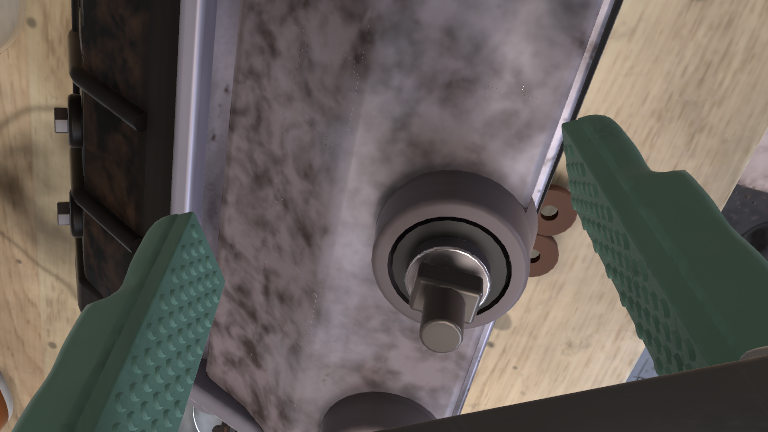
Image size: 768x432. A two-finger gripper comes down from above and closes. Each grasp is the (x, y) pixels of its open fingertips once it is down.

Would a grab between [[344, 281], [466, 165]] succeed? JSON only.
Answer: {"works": false, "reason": "slips"}

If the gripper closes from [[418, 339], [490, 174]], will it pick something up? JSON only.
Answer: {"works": true}

